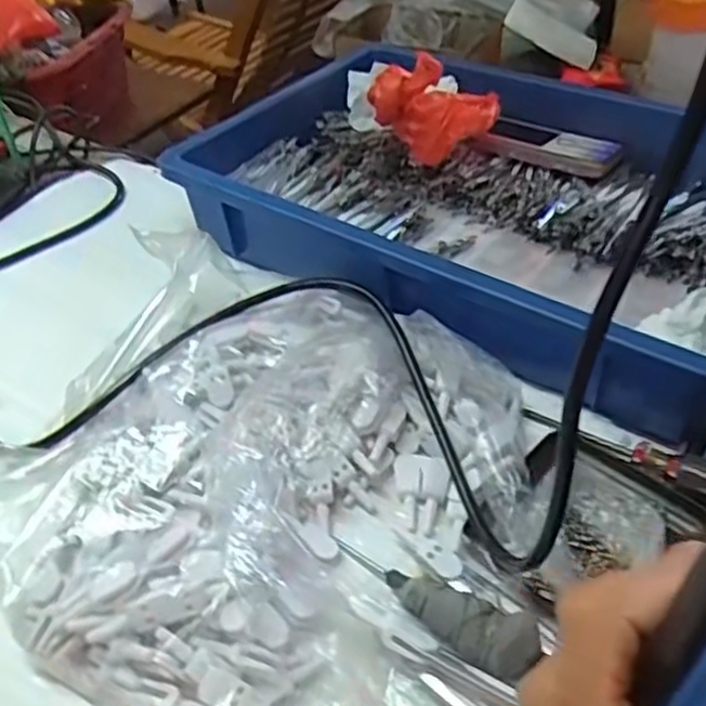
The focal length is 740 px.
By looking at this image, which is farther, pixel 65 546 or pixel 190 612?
pixel 65 546

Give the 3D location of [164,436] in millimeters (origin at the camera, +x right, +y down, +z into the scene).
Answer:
(-104, 46, 406)

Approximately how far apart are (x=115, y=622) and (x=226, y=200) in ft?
1.039

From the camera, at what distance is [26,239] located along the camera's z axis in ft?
2.190

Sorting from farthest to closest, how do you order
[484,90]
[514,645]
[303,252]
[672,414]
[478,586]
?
[484,90] → [303,252] → [672,414] → [478,586] → [514,645]

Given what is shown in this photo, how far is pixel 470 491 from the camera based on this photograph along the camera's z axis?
15.37 inches

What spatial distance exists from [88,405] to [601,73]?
0.658 m

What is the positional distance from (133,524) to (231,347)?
122 millimetres

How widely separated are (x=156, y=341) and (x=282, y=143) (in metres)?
0.243

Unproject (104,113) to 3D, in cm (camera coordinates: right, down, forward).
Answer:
(-37.9, -36.6, 112.5)

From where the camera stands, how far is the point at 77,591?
1.087 feet

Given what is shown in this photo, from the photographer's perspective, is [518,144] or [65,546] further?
[518,144]

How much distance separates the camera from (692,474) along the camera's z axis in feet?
1.269

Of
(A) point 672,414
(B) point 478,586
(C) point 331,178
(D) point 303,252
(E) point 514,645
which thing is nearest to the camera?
(E) point 514,645

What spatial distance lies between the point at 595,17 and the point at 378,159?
36.7 centimetres

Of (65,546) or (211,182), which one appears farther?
(211,182)

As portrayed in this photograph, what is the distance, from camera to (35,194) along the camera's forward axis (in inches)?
27.93

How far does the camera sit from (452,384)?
0.437 m

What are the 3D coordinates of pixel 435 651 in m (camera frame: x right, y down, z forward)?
(0.036, 0.128, 0.316)

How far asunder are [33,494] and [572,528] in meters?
0.288

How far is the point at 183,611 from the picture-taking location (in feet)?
1.047

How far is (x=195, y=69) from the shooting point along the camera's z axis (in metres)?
1.463

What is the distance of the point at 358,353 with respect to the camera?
1.411 ft
